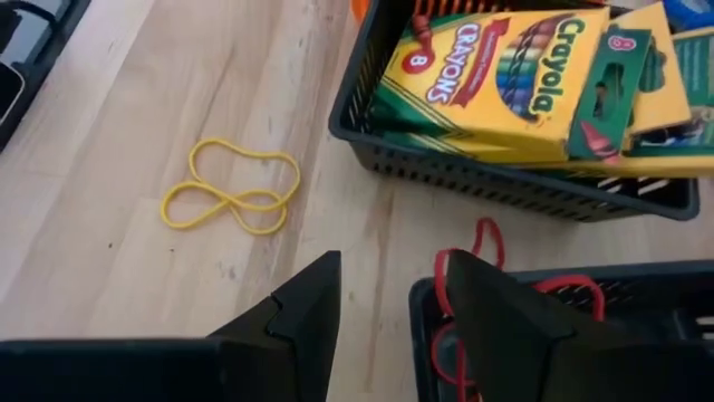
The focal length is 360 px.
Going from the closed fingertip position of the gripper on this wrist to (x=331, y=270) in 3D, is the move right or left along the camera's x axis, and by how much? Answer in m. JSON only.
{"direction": "left", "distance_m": 0.017}

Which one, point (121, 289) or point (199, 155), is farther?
point (199, 155)

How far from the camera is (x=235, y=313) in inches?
7.00

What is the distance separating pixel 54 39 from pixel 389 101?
23.7cm

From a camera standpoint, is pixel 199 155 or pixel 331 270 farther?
pixel 199 155

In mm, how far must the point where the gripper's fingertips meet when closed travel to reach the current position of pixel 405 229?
87

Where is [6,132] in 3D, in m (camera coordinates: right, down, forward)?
(-0.207, -0.041, 0.210)

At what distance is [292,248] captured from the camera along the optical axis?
0.190 metres

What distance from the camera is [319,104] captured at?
225 mm

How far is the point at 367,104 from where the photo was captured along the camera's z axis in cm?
19.3

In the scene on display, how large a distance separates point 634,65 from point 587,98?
0.026 metres

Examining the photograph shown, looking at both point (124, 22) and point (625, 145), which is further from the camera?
point (124, 22)

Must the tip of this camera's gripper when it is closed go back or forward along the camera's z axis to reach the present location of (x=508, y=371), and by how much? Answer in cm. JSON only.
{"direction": "back", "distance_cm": 3.8}

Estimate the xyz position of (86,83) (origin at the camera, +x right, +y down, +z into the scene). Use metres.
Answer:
(-0.175, -0.076, 0.229)

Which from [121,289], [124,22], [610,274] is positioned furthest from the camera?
[124,22]

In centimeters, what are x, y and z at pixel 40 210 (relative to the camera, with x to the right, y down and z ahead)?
(-17.6, 0.5, 19.7)

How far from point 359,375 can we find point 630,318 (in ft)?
0.450

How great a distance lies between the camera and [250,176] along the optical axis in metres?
0.206

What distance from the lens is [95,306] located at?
0.585ft

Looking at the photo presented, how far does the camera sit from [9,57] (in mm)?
218

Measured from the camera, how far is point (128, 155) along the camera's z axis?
0.210 meters

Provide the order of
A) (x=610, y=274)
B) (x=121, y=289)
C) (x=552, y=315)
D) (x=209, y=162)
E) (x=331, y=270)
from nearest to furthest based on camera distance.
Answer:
(x=552, y=315) → (x=331, y=270) → (x=610, y=274) → (x=121, y=289) → (x=209, y=162)

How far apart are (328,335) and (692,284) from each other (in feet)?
0.523

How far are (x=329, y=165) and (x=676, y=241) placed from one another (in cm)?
19.5

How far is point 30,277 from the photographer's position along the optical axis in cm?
18.3

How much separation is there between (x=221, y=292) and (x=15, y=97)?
0.174m

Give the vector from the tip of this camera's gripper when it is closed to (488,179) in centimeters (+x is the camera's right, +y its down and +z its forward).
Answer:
(4.9, -2.9, 5.7)
